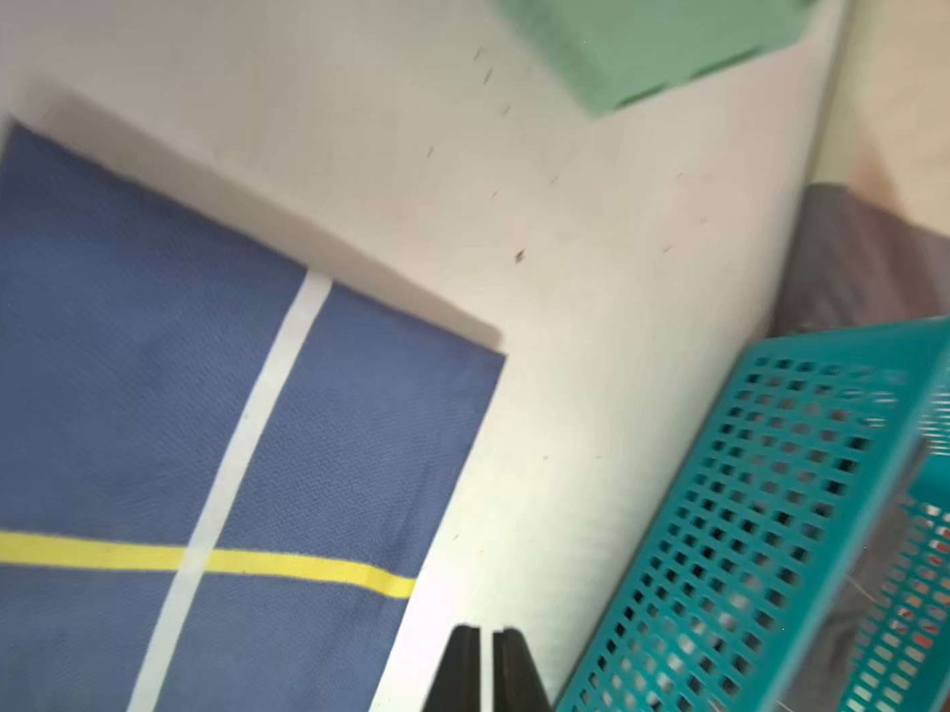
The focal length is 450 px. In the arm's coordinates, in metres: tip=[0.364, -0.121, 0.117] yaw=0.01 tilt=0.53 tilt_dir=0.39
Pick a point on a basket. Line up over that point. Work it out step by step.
Basket: pixel (828, 406)
Where the gripper would land: (361, 462)
Error right in the picture ~ 0.211 m
Error up in the picture ~ 0.010 m
Picture right, in the arm's axes = (cos(yaw), sin(yaw)) = (cos(0.01), sin(0.01)) = (1.000, 0.010)
Picture up, in the arm's axes = (-sin(yaw), cos(yaw)) = (-0.010, 1.000)
Move = error right * picture right + error up * picture up = 0.211 * (1.000, 0.010) + 0.010 * (-0.010, 1.000) = (0.211, 0.012) m
Goal = tip + move = (0.364, -0.121) + (0.211, 0.012) = (0.575, -0.109) m
Distance to move = sqrt(0.211**2 + 0.012**2) = 0.211 m
Lined up already (within 0.02 m)? 0.211 >= 0.02, so no
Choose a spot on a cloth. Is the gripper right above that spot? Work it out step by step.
Cloth: pixel (129, 318)
Where the gripper would land: (361, 462)
Error right in the picture ~ -0.066 m
Error up in the picture ~ 0.059 m
Picture right, in the arm's axes = (cos(yaw), sin(yaw)) = (cos(0.01), sin(0.01)) = (1.000, 0.010)
Picture up, in the arm's axes = (-sin(yaw), cos(yaw)) = (-0.010, 1.000)
Move = error right * picture right + error up * picture up = -0.066 * (1.000, 0.010) + 0.059 * (-0.010, 1.000) = (-0.067, 0.058) m
Goal = tip + move = (0.364, -0.121) + (-0.067, 0.058) = (0.297, -0.063) m
Distance to move = sqrt((-0.067)**2 + 0.058**2) = 0.089 m
Lined up (within 0.02 m)? 0.089 >= 0.02, so no
